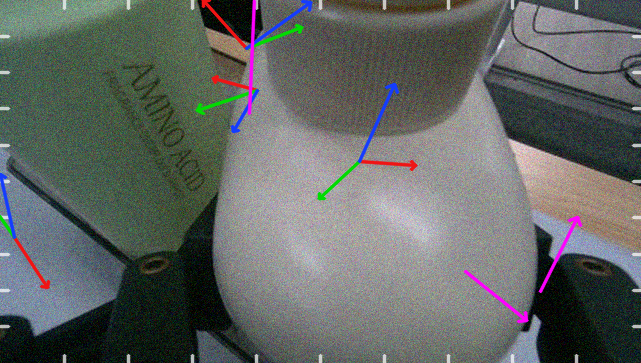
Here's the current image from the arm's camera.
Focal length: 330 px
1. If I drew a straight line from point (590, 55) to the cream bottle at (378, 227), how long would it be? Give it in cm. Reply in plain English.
I'd say 193.3 cm.
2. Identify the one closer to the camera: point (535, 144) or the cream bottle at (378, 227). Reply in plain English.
It looks like the cream bottle at (378, 227) is nearer.
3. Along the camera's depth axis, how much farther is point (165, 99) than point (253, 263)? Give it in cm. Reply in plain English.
By about 4.1 cm.
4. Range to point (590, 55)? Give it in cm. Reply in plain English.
It's about 146.1 cm away.
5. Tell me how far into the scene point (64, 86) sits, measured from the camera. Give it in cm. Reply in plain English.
The camera is 8.1 cm from point (64, 86).
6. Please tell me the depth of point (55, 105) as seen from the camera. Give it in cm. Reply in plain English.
Approximately 8.4 cm.
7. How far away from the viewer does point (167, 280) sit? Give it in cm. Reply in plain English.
Roughly 6.5 cm.
